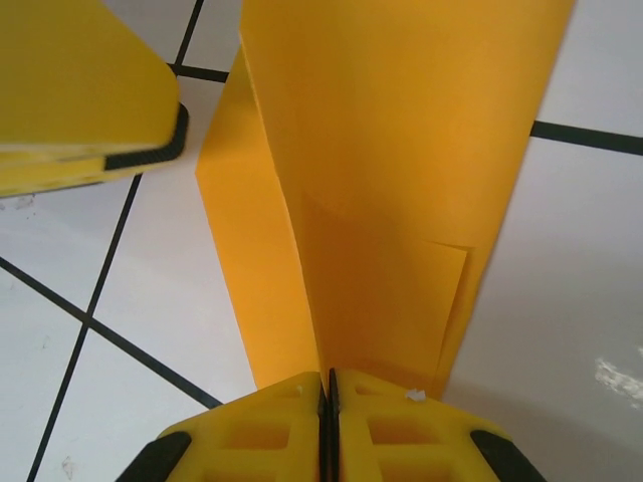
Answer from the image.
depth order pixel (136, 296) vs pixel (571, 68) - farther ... pixel (136, 296)
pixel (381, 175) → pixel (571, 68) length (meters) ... 0.05
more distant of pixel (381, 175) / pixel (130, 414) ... pixel (130, 414)
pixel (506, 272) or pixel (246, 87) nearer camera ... pixel (506, 272)
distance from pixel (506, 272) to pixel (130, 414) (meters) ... 0.13
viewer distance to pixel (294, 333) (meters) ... 0.11
